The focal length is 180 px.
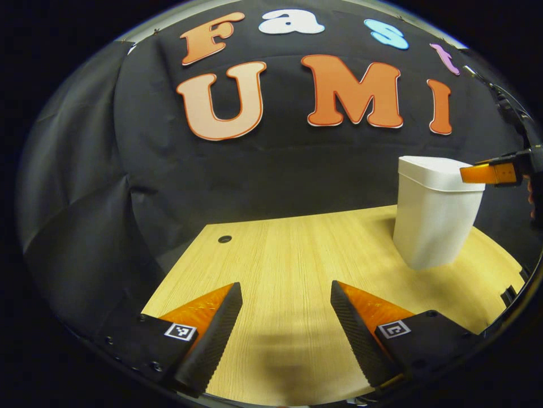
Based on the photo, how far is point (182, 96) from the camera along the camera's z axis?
20.12 inches

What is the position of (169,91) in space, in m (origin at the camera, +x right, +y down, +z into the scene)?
(-0.416, -0.503, 0.502)

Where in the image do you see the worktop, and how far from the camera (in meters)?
(307, 255), 0.475 meters

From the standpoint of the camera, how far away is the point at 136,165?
547 millimetres

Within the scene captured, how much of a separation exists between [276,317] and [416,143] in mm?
691

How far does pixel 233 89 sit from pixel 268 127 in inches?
8.09

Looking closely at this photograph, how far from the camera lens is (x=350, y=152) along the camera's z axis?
1.826 ft

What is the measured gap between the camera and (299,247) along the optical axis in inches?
20.33

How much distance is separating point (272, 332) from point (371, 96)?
79.2cm

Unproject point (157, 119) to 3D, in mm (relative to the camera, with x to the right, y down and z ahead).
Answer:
(-446, -366, 524)

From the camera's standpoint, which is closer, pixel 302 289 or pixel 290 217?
pixel 302 289

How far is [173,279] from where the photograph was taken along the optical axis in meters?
0.425

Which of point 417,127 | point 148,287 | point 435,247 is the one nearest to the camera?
point 435,247

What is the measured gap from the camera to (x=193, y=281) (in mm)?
417

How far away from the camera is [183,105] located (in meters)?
0.529

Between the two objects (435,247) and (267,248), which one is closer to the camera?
(435,247)

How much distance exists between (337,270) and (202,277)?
357 mm

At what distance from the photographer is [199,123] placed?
1.822 ft
